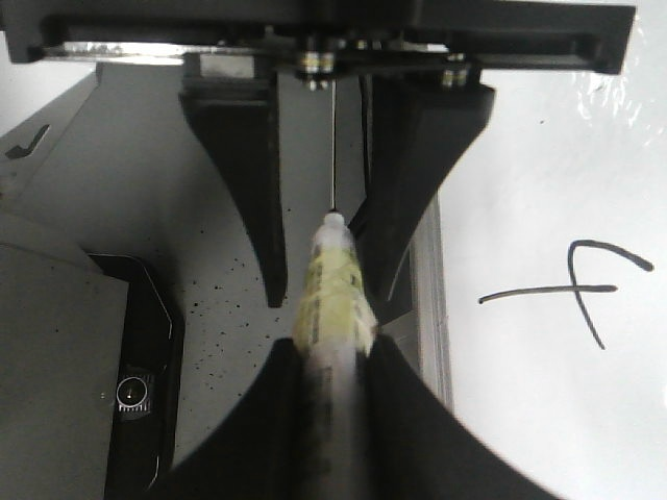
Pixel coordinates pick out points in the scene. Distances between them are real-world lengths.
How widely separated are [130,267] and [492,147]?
2.643 feet

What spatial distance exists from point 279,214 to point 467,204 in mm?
204

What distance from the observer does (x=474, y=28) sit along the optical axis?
0.122 m

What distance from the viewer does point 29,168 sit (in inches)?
18.88

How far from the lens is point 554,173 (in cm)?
29.0

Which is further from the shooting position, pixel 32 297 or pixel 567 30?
pixel 32 297

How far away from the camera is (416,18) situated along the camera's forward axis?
0.380 ft

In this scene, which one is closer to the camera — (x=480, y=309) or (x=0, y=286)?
(x=480, y=309)

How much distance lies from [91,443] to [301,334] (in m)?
0.760

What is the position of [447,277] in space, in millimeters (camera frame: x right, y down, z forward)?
(68, 24, 315)

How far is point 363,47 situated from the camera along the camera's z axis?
12.9cm

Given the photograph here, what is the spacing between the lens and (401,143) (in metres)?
0.136

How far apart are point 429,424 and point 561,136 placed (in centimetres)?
25.7

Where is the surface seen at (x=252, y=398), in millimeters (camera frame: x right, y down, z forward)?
(-14, 27, 86)

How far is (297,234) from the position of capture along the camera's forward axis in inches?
46.90

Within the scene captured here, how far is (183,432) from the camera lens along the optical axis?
3.313 feet

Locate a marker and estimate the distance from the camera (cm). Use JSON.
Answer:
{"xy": [330, 288], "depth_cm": 12.7}
